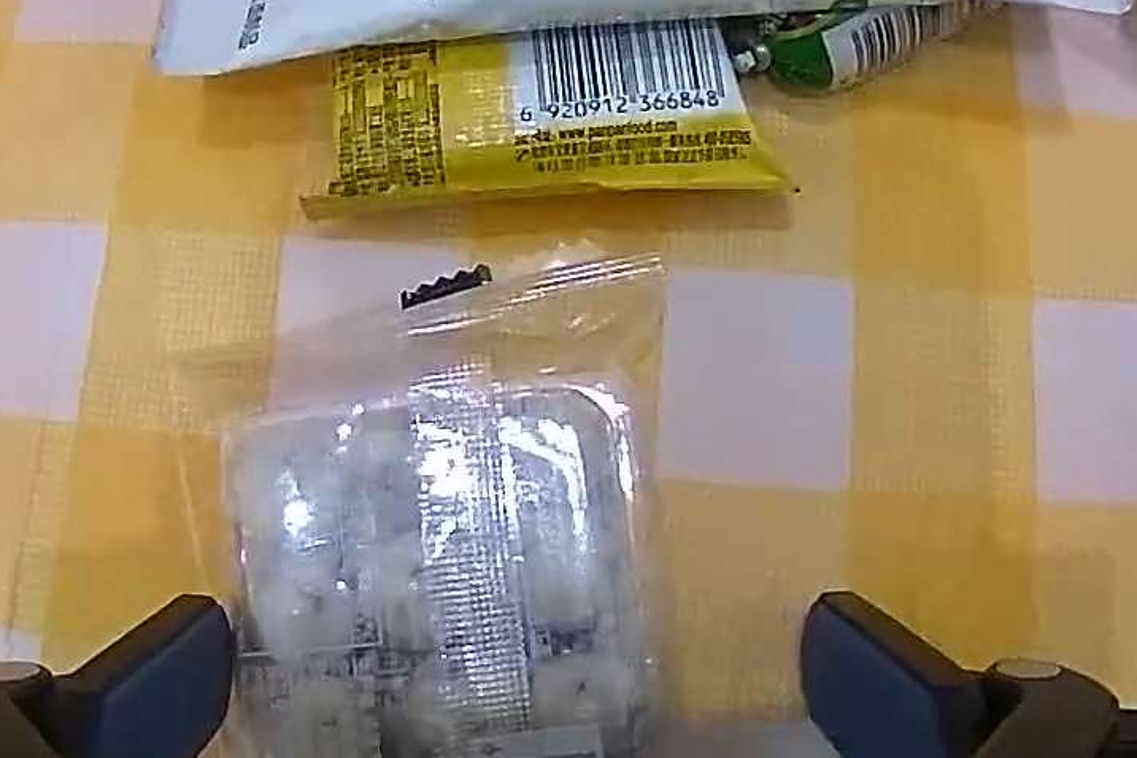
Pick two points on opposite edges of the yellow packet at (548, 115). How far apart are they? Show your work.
Physical size ~ 5.8 cm
Edge pixels: (333, 128), (743, 104)
Size in pixels = sqrt((743 - 333)**2 + (128 - 104)**2) = 411 px
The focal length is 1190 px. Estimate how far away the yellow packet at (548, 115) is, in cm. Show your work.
Depth = focal length * physical size / size in pixels = 1190 * 5.8 / 411 = 16.8 cm
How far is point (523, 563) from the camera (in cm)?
14.9
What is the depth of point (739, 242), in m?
0.169
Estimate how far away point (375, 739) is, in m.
0.144
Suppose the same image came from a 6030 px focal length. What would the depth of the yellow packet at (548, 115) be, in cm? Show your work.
Depth = focal length * physical size / size in pixels = 6030 * 5.8 / 411 = 85.1 cm
